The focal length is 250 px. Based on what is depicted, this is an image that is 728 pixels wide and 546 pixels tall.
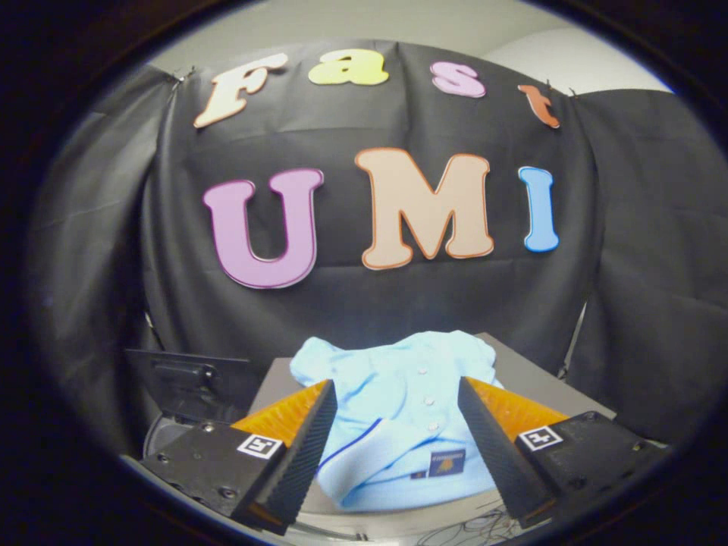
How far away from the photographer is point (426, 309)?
606 mm

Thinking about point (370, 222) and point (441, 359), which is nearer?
point (441, 359)

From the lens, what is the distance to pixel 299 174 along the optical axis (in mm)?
519

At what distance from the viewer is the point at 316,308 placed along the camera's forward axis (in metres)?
0.594

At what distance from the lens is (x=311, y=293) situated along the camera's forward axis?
1.920 feet

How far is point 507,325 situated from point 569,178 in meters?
0.621

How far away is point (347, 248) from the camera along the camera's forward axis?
0.563m

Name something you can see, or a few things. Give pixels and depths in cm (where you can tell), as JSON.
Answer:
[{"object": "light blue shirt", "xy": [400, 409], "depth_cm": 19.9}, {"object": "washing machine", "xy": [192, 379]}, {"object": "grey table", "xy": [552, 387], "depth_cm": 20.0}]

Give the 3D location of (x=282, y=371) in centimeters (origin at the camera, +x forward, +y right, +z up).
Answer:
(34.2, -13.1, -17.0)

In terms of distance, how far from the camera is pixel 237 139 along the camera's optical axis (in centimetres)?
49.6

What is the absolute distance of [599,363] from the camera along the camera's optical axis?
66.4 centimetres

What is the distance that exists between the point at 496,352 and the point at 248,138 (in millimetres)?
753

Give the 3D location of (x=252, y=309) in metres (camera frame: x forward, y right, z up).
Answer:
(0.589, -0.288, -0.103)

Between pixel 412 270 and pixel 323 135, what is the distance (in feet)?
1.436

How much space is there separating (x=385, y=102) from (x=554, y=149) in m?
0.575

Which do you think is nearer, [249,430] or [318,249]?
[249,430]

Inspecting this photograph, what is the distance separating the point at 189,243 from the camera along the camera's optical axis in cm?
54.6

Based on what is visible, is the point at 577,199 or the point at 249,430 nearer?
the point at 249,430
